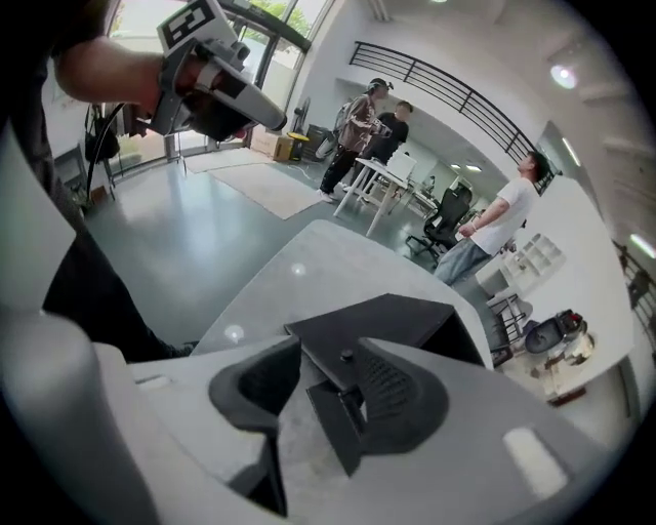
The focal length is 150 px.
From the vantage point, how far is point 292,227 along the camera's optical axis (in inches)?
59.89

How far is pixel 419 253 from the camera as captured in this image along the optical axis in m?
2.15

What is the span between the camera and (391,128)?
1783mm

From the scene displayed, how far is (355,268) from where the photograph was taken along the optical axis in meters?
0.30

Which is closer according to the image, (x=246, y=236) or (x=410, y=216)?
(x=246, y=236)

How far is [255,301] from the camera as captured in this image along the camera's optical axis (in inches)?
7.54

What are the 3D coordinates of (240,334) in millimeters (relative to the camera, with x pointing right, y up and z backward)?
(-107, -89, -161)

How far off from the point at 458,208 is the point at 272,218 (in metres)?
2.19

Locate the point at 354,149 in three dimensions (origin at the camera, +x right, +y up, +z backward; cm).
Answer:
(30.1, 136.4, -163.8)

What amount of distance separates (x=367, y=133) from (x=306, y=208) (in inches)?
45.66

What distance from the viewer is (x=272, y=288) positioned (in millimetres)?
213

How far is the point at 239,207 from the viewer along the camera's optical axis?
142.1cm

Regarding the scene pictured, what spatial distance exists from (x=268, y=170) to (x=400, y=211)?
2938 millimetres

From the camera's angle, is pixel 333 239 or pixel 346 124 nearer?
pixel 333 239

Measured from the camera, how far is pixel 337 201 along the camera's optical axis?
7.677 feet

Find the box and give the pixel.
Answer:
[410, 314]

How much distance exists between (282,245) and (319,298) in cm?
117.6

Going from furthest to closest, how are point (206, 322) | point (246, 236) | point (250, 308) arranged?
1. point (246, 236)
2. point (206, 322)
3. point (250, 308)
